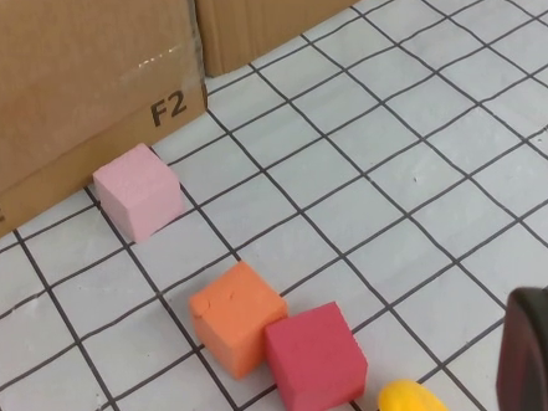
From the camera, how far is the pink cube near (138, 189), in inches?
16.9in
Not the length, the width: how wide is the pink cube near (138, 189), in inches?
1.8in
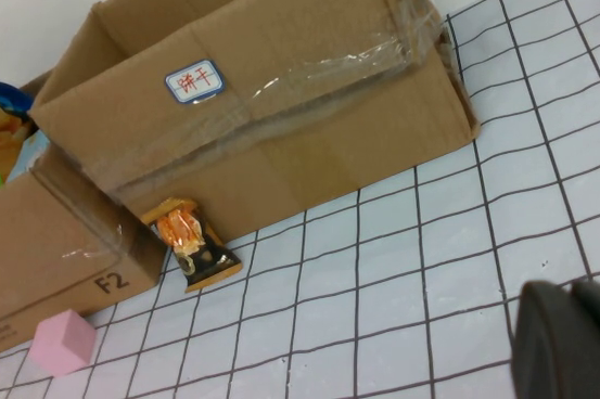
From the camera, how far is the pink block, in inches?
21.1in
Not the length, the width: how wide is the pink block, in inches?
2.1in
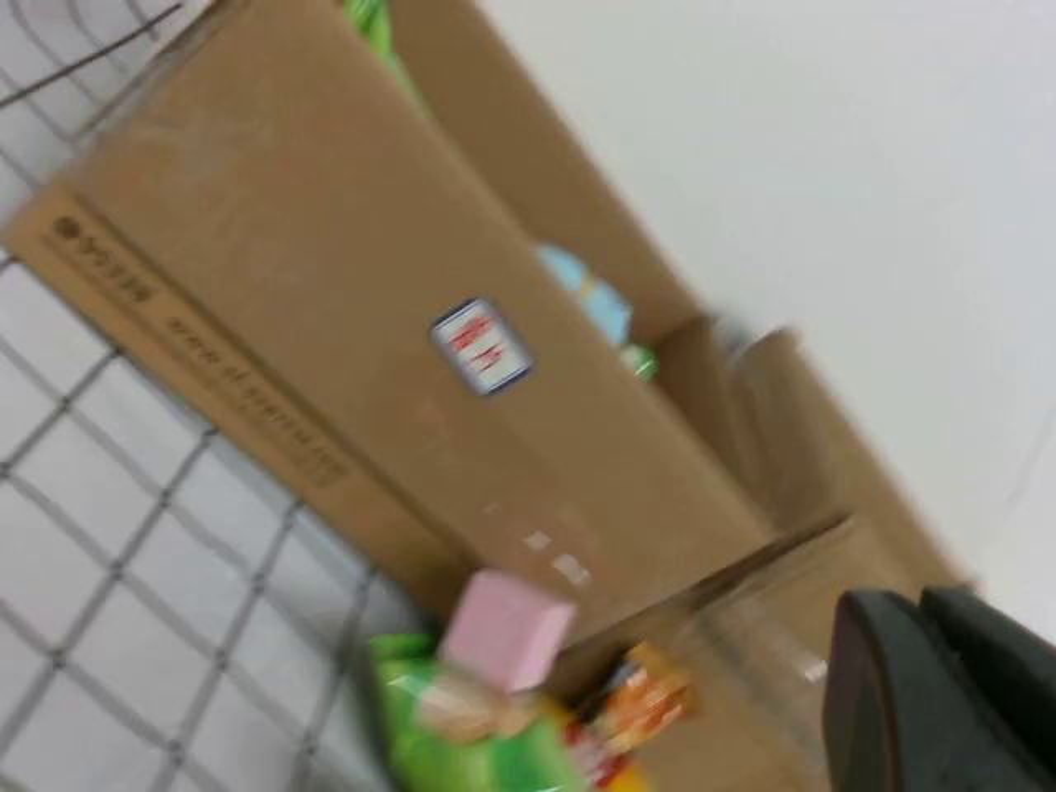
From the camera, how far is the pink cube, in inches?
15.8in
